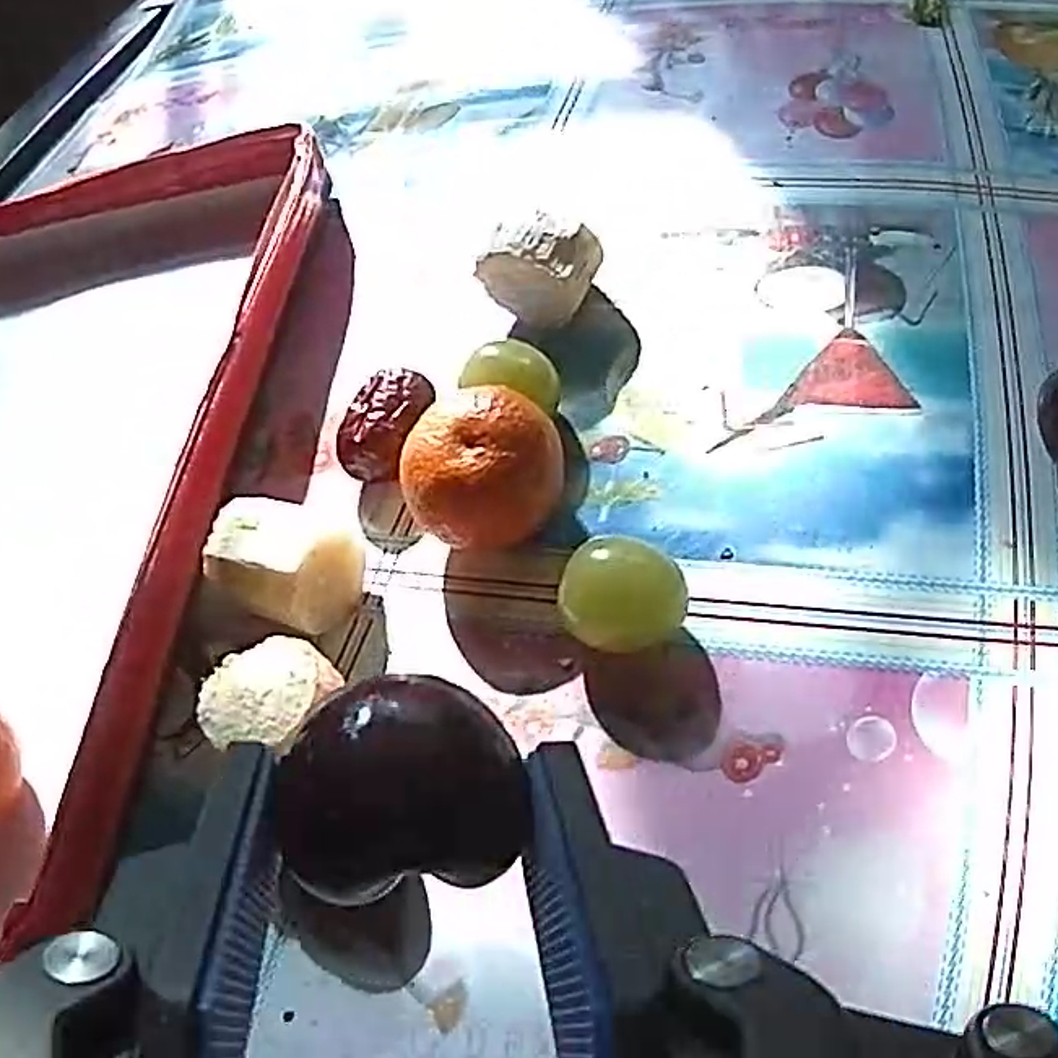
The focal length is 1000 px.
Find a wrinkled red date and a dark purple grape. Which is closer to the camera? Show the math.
Wrinkled red date: pixel (372, 454), depth ≈ 24.3 cm
Dark purple grape: pixel (400, 776), depth ≈ 11.1 cm
Compare the depths: 11.1 < 24.3
Answer: dark purple grape
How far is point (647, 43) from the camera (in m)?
0.35
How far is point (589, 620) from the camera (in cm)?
19.3
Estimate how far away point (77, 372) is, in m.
0.33
